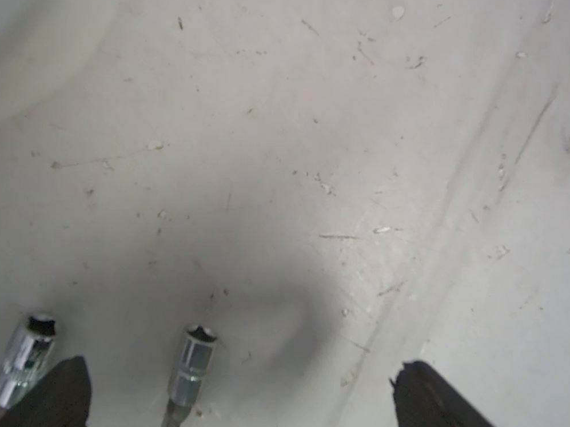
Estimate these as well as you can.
What's the camera's distance to the point at <406, 217>? Use cm.
Answer:
12.9 cm
Who is nearer to the camera, the point at <569, 319> or the desktop @ <391, 93>?
Answer:
The desktop @ <391, 93>
Is the point at <514, 20> nearer to the point the photo was taken from than the point at <50, 235>?
Answer:
No
Straight-line distance, the desktop @ <391, 93> to the point at <533, 378>? Use cm.
Answer:
10.4 cm
The point at <533, 378> or the point at <349, 168>: which one is farther away from the camera?
Answer:
The point at <533, 378>
Guess how far the point at <200, 69> is from the lens. Use cm.
Answer:
10.7 cm
What is the true 3D distance from the point at <406, 217> to the point at <569, 319>? Use cm.
Answer:
7.0 cm
